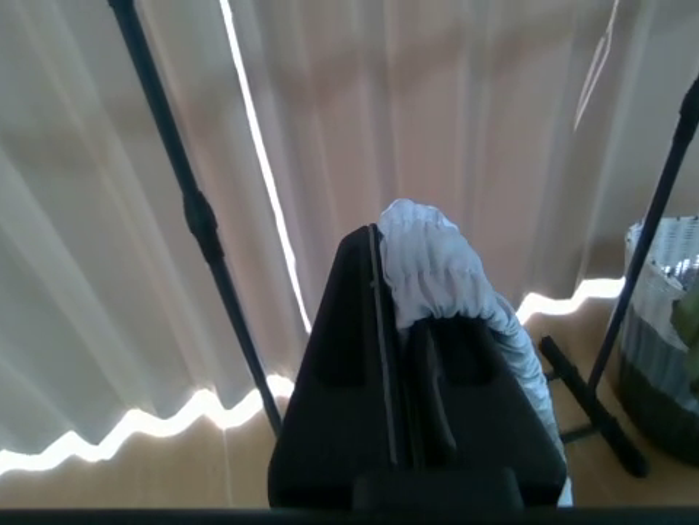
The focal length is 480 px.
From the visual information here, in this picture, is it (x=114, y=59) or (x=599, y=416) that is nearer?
(x=114, y=59)

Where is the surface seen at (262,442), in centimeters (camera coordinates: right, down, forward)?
(-22.1, 45.6, 120.4)

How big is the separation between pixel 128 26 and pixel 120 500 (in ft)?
3.674

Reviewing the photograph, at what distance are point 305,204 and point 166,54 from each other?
0.360 metres

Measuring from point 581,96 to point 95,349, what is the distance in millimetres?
1186

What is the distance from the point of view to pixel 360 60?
0.802 metres

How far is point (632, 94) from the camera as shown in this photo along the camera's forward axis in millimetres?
1013

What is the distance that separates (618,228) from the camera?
1.275 m

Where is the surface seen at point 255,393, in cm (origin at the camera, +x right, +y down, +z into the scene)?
(-25.3, 34.9, 127.5)

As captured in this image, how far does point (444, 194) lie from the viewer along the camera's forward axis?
3.388ft

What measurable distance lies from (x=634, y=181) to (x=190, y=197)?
1.123m

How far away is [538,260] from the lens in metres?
1.268

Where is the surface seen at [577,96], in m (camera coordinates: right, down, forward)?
(0.473, -0.345, 0.980)

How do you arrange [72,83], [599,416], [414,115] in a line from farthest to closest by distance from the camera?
1. [599,416]
2. [414,115]
3. [72,83]

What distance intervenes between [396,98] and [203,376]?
800mm

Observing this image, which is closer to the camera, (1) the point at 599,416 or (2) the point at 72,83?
(2) the point at 72,83

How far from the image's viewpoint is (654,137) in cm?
111.9

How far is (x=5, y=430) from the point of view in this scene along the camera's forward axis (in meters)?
1.133

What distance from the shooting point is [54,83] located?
69.5 cm

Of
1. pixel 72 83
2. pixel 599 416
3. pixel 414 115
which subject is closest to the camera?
pixel 72 83

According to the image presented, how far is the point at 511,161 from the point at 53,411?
47.17 inches

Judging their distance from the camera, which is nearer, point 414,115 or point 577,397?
point 414,115

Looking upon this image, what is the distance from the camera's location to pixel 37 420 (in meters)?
1.124
